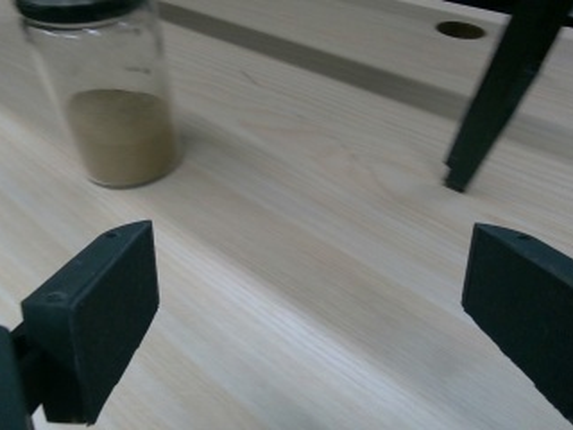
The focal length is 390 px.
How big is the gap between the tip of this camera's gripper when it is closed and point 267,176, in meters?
0.030

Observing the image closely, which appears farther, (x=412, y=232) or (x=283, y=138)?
(x=283, y=138)

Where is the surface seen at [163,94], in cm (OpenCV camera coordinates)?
(-3.7, -3.7, 11.7)

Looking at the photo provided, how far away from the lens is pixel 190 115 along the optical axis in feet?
0.519

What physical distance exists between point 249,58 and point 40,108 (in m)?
0.101

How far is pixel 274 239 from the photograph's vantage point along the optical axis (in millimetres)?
112

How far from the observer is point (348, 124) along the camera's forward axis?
0.158 meters

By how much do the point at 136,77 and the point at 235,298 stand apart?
0.066m

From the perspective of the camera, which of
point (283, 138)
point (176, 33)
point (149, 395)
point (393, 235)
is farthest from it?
point (176, 33)

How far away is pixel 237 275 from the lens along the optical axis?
102 mm

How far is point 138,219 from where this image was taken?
11.5cm

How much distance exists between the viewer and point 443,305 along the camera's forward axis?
0.098 metres

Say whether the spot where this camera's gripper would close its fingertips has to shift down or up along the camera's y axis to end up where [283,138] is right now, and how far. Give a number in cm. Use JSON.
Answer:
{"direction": "up", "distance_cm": 3.5}

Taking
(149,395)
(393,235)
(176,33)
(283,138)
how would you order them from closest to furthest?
(149,395)
(393,235)
(283,138)
(176,33)

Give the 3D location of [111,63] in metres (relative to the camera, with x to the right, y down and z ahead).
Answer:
(-0.046, -0.040, 0.100)

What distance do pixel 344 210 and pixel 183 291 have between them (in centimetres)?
5.4

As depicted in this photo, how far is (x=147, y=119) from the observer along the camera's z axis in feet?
0.375

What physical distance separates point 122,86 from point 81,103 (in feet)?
0.040

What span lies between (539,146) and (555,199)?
33 millimetres

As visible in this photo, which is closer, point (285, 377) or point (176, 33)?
point (285, 377)

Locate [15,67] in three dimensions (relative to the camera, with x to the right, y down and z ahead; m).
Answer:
(-0.134, -0.073, 0.186)

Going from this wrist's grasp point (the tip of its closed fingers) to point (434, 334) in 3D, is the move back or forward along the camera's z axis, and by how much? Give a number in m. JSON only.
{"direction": "back", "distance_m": 0.021}

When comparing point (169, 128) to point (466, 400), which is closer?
point (466, 400)

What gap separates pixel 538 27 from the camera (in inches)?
3.64

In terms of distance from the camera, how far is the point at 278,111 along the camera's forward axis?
0.535 feet

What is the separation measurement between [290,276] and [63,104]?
0.080 meters

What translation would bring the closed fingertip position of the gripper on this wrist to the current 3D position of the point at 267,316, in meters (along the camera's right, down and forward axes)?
(-0.010, 0.018, -0.019)
